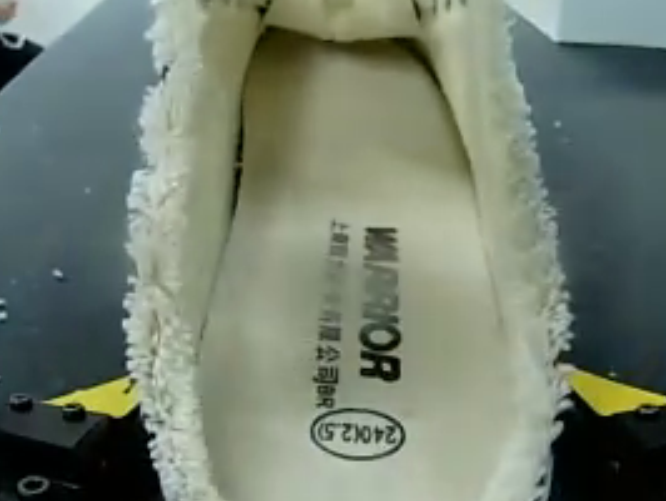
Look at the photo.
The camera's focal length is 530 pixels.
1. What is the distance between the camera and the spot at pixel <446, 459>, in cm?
Somewhere near 9 cm.
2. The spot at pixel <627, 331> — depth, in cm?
14 cm or so.
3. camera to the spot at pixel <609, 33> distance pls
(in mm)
319 mm or so.
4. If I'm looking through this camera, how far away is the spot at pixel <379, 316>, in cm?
11 cm from the camera.
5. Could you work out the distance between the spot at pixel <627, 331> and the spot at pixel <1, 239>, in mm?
I'd say 218 mm.
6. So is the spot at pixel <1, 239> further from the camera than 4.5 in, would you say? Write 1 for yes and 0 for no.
1
